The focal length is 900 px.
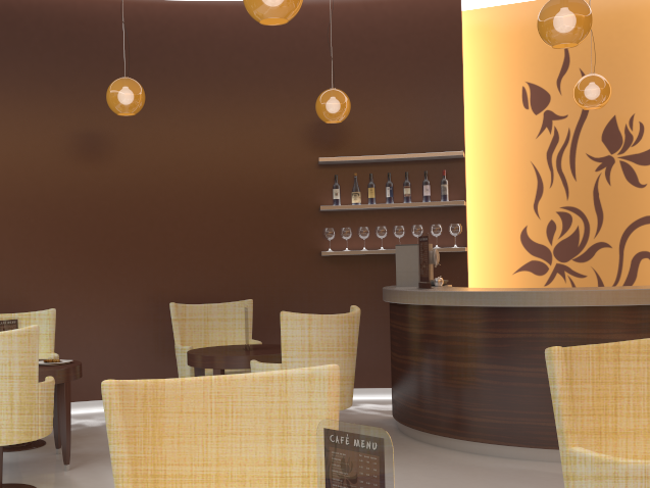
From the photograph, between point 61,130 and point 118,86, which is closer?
point 118,86

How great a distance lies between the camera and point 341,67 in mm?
8677

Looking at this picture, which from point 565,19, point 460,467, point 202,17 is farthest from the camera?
point 202,17

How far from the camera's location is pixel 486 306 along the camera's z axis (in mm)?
6035

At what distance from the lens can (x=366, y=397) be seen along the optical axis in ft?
28.5

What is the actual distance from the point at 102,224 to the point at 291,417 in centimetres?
583

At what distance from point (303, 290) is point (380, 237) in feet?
2.91

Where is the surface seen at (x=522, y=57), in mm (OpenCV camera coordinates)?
(1932, -1822, 9130)

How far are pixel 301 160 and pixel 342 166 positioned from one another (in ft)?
1.29

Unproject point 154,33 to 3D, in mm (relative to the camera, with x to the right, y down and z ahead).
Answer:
(-1589, -1962, 8427)

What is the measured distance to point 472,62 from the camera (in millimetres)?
9312

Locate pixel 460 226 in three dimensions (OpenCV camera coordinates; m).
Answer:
(1.23, -0.16, 8.39)

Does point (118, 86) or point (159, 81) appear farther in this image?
point (159, 81)

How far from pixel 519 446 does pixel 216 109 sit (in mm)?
4338

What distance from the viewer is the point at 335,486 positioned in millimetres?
1814

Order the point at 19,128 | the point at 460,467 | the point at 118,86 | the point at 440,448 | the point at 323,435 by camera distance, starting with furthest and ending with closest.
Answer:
the point at 19,128
the point at 118,86
the point at 440,448
the point at 460,467
the point at 323,435

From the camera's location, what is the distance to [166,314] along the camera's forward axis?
8391 mm

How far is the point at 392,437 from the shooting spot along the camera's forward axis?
674 cm

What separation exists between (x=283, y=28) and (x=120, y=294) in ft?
9.66

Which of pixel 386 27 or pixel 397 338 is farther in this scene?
pixel 386 27

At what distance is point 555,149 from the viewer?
9.01 metres

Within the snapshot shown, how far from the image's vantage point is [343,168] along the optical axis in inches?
341

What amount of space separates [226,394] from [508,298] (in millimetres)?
3436
